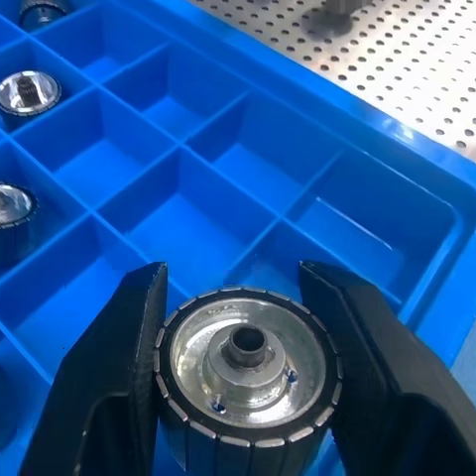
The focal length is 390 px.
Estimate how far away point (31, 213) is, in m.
0.17
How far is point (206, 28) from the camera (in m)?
0.19
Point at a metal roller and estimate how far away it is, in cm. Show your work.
Position in the image: (246, 360)
Opposite edges: (156, 381), (340, 381)
Size in pixels = 340 − 156 = 184 px
Actual size ≈ 3.6 cm
Depth = focal length × actual size ÷ size in pixels = 390 × 3.6 ÷ 184 = 7.6 cm
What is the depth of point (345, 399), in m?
0.07
